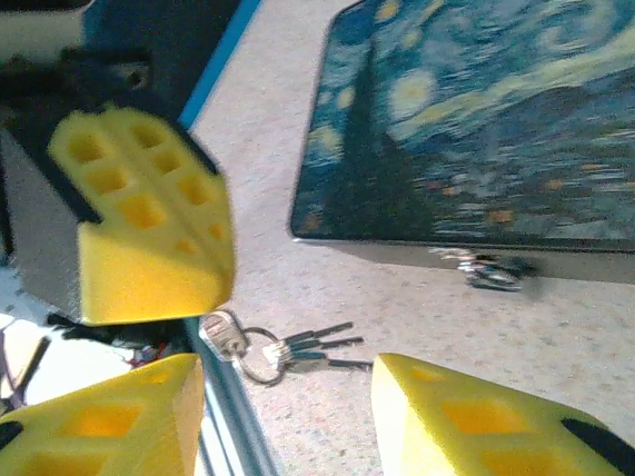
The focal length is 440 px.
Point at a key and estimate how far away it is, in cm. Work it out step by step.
Position in the image: (224, 336)
Edges: (206, 344), (240, 327)
Size in pixels = √((240 - 206)² + (344 - 327)²) = 38 px
True size ≈ 1.1 cm
Depth = focal length × true size / size in pixels = 440 × 1.1 / 38 = 12.7 cm
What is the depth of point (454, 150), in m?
0.219
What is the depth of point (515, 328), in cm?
25.3
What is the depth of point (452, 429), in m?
0.061
